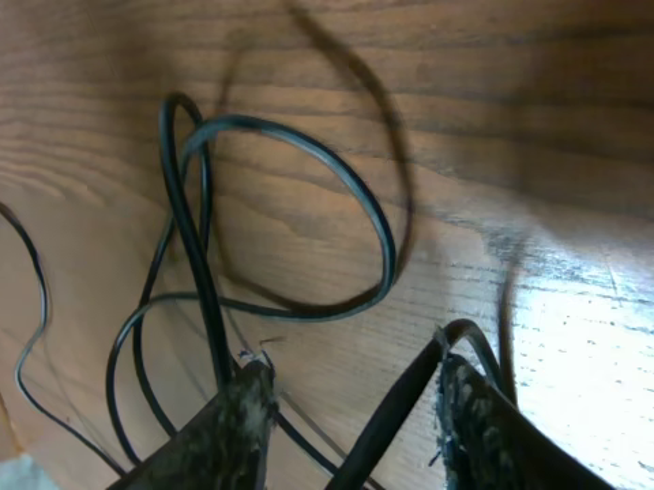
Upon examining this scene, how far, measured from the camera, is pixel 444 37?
0.120 metres

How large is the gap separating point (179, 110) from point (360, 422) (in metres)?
0.162

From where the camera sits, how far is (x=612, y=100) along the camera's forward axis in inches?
3.93

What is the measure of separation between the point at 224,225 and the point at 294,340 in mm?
63

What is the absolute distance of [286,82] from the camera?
6.32 inches

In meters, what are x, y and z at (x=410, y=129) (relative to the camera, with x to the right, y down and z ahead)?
(0.026, -0.035, 0.135)

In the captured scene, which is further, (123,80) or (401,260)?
(123,80)

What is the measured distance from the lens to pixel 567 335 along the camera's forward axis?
0.123 meters

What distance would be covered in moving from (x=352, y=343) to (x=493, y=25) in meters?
0.122

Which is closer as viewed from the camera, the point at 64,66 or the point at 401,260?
the point at 401,260

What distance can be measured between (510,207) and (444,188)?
0.020 m

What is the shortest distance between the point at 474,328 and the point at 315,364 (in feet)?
0.267

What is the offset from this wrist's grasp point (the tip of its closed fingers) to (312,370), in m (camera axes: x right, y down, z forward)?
(-0.010, 0.022, 0.105)

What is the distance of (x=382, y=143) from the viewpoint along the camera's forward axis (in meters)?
0.143

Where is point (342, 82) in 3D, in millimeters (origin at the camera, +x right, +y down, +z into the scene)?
(5, -54, 146)

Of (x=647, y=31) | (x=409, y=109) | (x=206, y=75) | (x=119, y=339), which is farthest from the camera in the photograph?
(x=119, y=339)

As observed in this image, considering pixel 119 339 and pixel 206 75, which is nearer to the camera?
pixel 206 75

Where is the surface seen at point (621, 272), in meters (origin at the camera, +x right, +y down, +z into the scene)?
(0.076, 0.007, 0.109)

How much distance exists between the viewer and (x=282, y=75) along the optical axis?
0.161 metres

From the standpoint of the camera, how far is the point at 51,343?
0.449 m

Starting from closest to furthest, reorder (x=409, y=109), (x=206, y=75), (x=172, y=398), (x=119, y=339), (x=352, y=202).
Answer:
1. (x=409, y=109)
2. (x=352, y=202)
3. (x=206, y=75)
4. (x=172, y=398)
5. (x=119, y=339)

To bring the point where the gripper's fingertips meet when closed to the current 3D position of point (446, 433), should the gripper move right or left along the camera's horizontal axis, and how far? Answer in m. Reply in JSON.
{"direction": "right", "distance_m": 0.020}

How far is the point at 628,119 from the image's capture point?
0.324ft

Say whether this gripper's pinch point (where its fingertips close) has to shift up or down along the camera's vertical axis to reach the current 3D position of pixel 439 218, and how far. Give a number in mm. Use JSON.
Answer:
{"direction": "up", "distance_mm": 43}

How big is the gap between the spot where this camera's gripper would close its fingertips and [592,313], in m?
0.073

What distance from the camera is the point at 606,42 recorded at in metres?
0.097

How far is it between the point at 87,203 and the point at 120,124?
82 mm
